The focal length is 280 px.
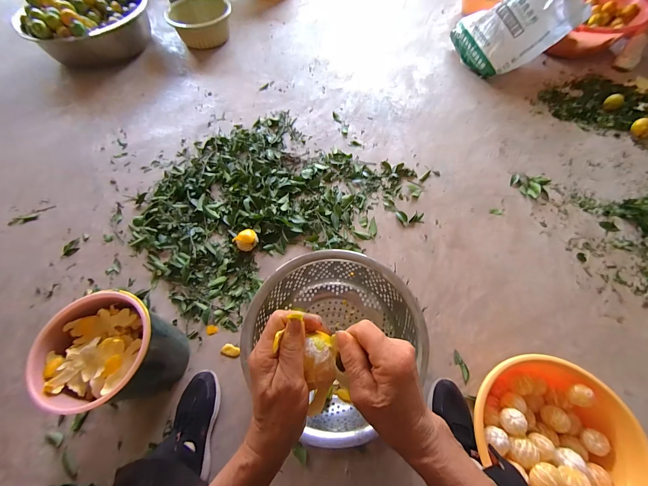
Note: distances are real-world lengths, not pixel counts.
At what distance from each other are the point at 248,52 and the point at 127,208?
1017mm

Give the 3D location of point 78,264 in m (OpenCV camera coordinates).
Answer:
(-0.767, 0.067, 0.874)

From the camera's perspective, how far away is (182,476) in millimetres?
299

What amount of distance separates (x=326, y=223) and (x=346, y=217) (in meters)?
0.073

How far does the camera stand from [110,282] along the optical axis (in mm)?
851

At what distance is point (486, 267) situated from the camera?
2.774 ft

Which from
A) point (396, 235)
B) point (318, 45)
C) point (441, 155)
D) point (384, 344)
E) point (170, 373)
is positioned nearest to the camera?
point (384, 344)

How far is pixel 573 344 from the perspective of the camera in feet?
2.383

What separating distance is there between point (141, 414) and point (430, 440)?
0.740m

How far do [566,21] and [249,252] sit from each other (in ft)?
4.904

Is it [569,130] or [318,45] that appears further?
[318,45]

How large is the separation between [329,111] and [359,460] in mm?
1189

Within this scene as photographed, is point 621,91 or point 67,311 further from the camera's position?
point 621,91

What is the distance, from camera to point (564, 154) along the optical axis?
1.048 metres

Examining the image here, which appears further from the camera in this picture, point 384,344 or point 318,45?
point 318,45

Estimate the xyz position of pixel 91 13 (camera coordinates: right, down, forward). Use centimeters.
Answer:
(-110.0, -108.8, 132.2)

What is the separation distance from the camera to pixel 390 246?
0.890 metres

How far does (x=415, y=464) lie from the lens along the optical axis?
23.0 centimetres

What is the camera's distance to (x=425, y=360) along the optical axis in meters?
0.620

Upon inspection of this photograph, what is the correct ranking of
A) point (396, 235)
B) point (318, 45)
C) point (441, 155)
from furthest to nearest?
point (318, 45) > point (441, 155) > point (396, 235)

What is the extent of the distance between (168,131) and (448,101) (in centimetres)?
120.2

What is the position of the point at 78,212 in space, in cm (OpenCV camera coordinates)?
(-84.6, -10.4, 96.0)

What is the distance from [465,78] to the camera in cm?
127.1
